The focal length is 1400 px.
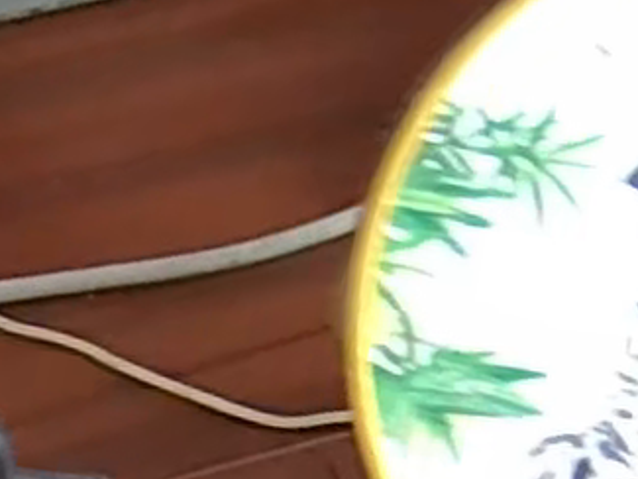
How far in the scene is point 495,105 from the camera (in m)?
0.310

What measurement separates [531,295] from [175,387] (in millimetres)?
167

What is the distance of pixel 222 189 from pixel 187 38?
0.071 meters

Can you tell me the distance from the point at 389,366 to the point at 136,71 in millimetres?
271

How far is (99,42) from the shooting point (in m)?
0.568

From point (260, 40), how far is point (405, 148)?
0.261 m

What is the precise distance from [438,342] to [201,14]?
285 millimetres

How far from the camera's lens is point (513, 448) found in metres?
0.323

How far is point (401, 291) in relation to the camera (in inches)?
12.45

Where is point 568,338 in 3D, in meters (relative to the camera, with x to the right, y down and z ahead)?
(0.057, 0.023, 0.320)

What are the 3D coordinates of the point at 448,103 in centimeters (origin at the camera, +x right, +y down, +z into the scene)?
(2.9, -3.0, 31.0)

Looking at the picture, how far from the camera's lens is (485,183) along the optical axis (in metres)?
0.312

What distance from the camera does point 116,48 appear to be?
0.565 m

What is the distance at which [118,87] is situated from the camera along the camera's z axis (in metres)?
0.557

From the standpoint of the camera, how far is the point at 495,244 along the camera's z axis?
1.036ft

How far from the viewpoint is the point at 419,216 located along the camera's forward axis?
0.313 meters

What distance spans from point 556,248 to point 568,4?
0.181ft

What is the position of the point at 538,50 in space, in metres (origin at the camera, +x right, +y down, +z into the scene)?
(0.049, -0.042, 0.309)
